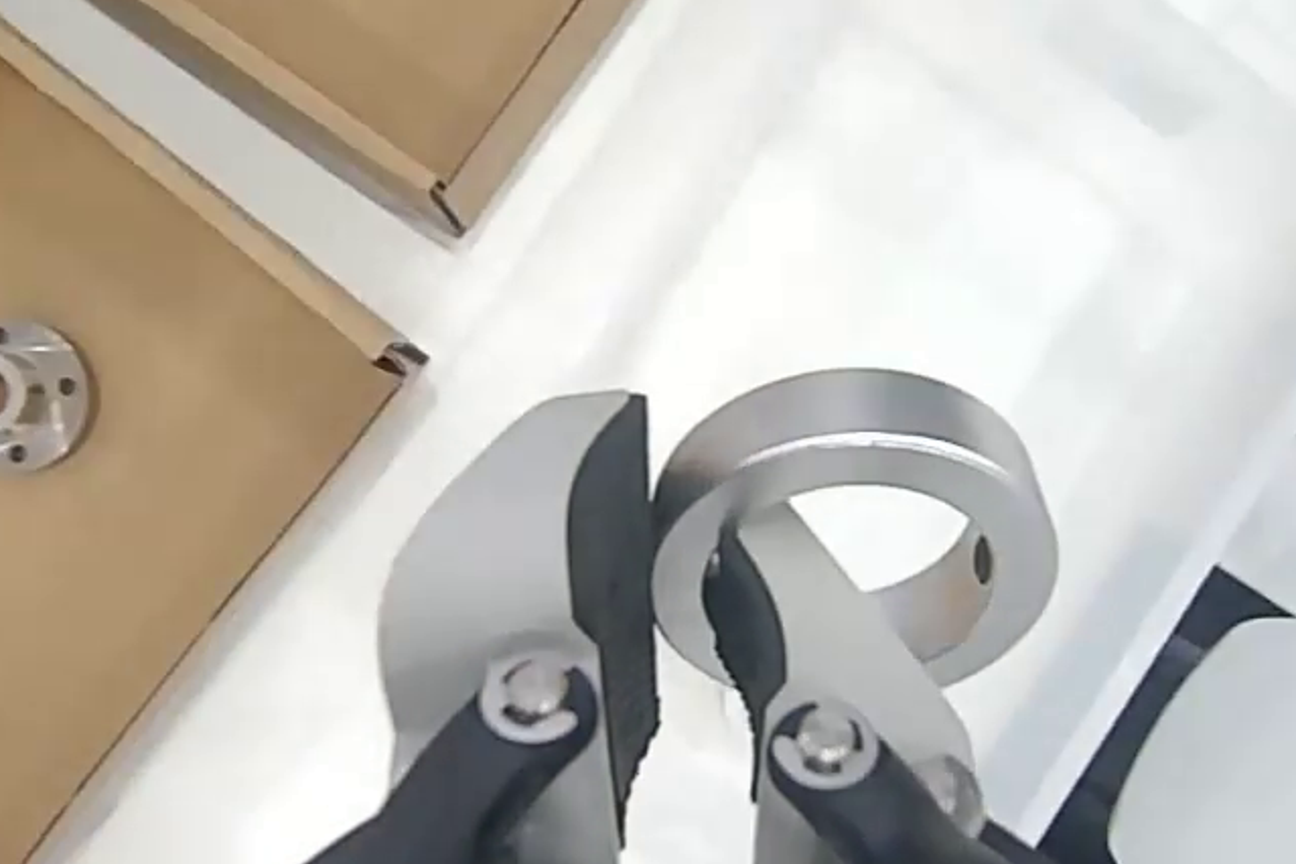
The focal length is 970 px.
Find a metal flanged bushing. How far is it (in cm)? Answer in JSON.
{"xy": [11, 388], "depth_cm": 32.4}
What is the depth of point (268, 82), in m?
0.286
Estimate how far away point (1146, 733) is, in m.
0.480
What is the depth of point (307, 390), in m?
0.353
